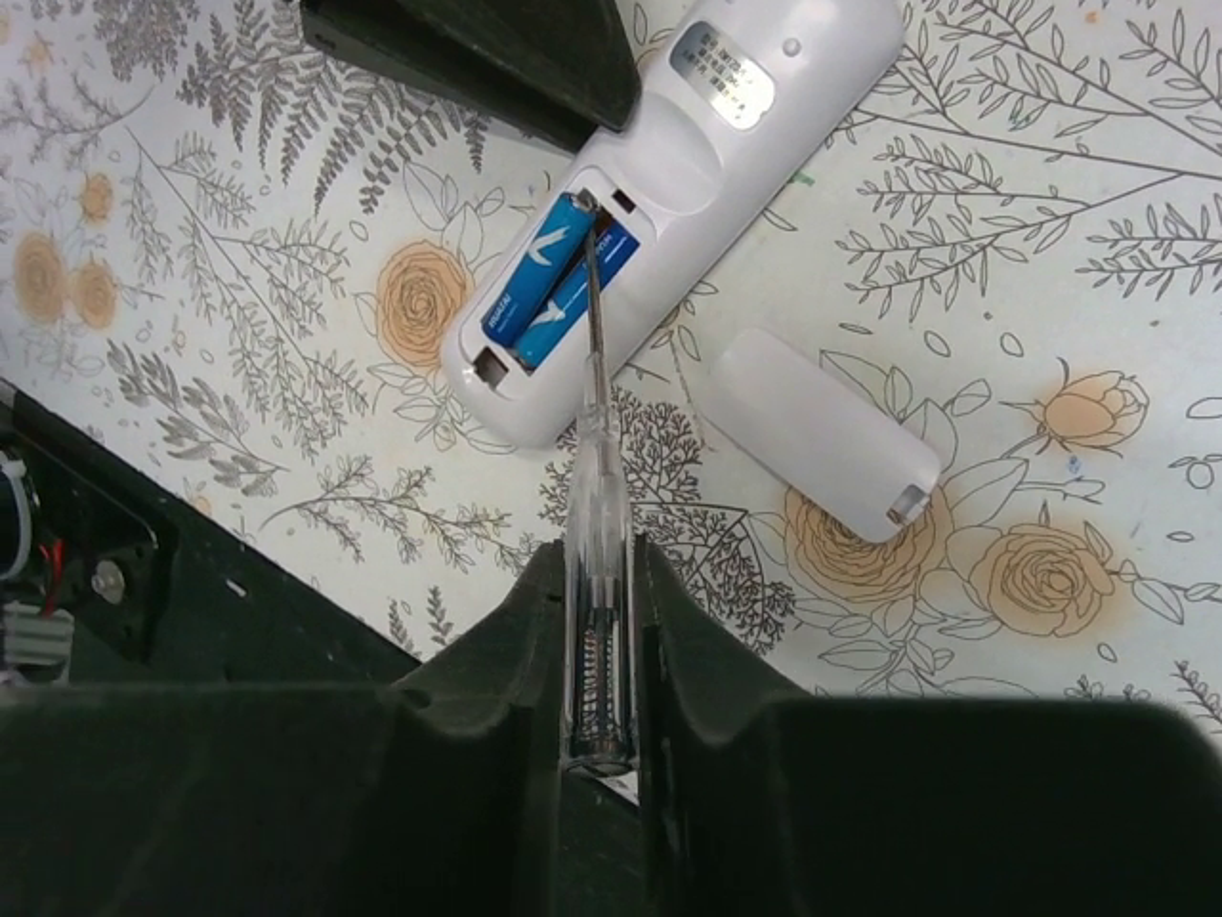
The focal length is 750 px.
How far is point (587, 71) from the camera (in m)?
0.166
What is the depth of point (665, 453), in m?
0.207
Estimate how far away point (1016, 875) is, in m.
0.030
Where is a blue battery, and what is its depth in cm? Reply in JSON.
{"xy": [562, 234], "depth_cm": 18.3}
